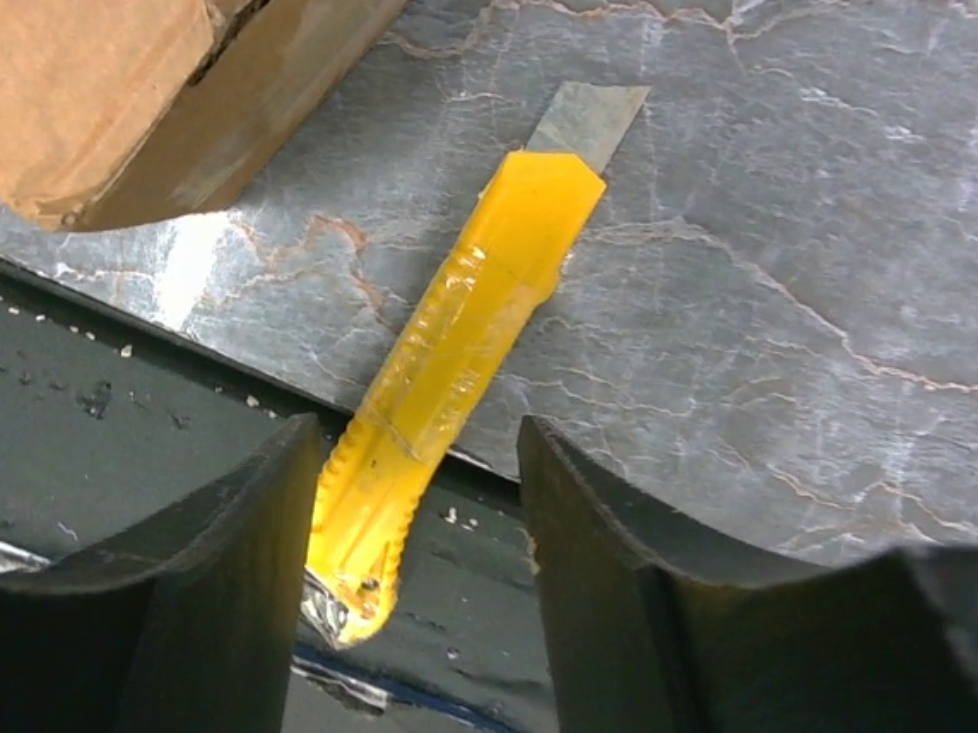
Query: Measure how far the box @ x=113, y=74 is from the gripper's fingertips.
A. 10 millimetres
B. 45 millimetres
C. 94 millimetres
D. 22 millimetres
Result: C. 94 millimetres
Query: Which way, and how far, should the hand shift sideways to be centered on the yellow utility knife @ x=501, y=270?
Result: Right 18 millimetres.
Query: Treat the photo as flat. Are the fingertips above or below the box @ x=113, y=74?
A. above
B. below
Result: B. below
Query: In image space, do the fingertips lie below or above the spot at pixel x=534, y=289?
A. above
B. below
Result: B. below
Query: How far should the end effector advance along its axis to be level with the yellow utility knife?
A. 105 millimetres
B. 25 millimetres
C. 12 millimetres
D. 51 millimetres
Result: B. 25 millimetres
